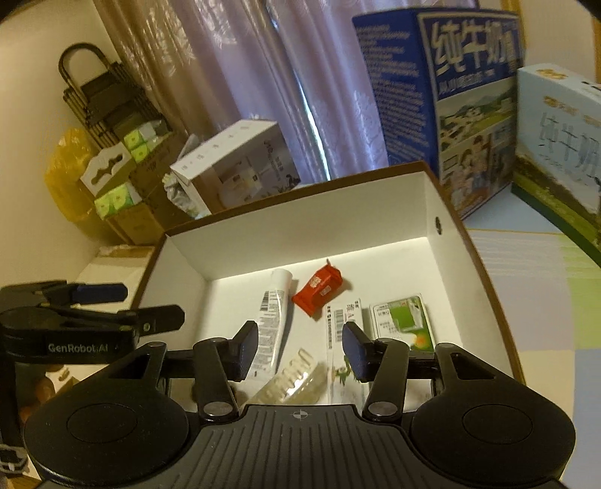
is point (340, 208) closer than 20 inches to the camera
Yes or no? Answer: Yes.
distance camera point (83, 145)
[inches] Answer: Roughly 40.5 inches.
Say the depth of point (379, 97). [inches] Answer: Looks like 10.7 inches.
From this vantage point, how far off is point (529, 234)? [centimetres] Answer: The depth is 28.7 centimetres.
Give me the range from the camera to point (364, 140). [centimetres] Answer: Looks like 124.9 centimetres.
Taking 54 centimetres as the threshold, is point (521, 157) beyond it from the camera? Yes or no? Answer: No.
